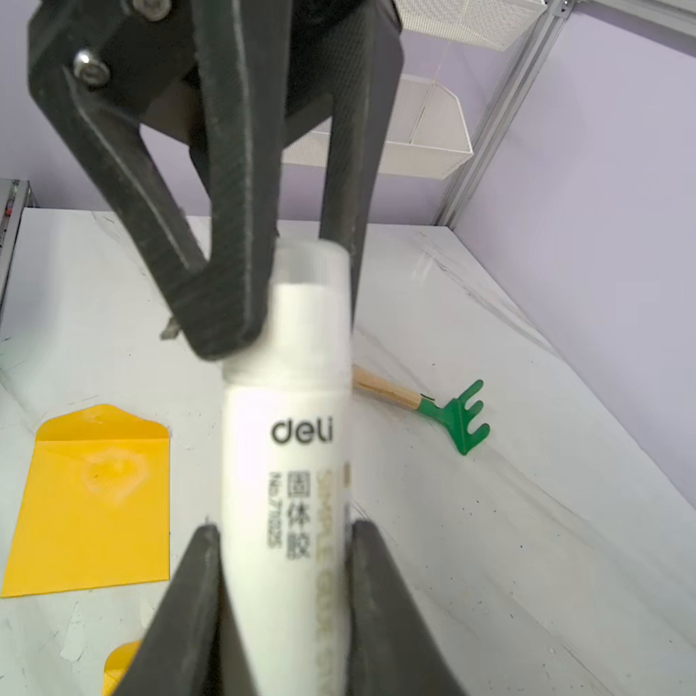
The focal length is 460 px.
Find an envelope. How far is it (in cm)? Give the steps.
Pixel: (91, 540)
Endpoints: (22, 501), (168, 500)
Apparent size = √((168 - 22)² + (501 - 500)²) = 146 px
Actual size ≈ 11.0 cm
Distance from the camera = focal length × actual size / apparent size = 460 × 11.0 / 146 = 34.7 cm
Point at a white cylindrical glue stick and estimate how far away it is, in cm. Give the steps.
Pixel: (286, 625)
Endpoints: (222, 472), (345, 473)
Apparent size = √((345 - 222)² + (473 - 472)²) = 123 px
Actual size ≈ 2.1 cm
Distance from the camera = focal length × actual size / apparent size = 460 × 2.1 / 123 = 7.9 cm
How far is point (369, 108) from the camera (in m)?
0.11
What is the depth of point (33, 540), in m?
0.34
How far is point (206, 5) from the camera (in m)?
0.07
